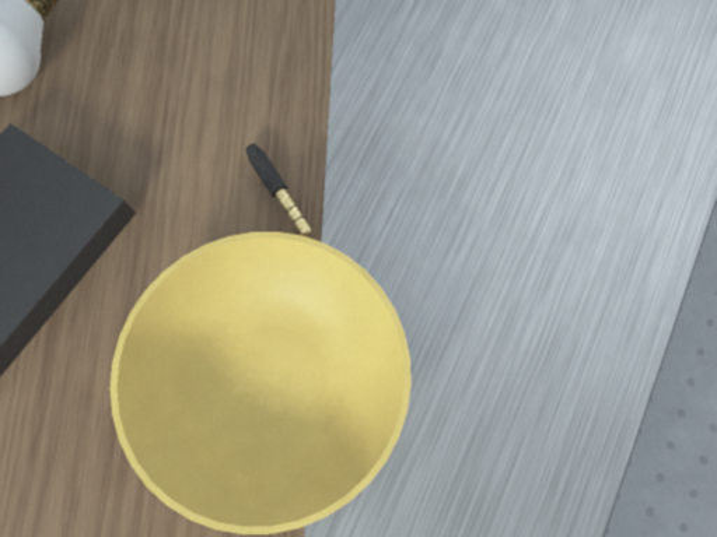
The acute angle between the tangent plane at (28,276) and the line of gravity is 90 deg.
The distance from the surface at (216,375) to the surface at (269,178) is 11.1cm.
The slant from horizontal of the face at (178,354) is 41 deg.
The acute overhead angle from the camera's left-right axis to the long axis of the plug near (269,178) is 57 deg.
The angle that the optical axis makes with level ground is 75 deg.
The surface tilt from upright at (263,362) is 90 deg.
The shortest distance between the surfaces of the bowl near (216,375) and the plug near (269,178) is 2.5cm.
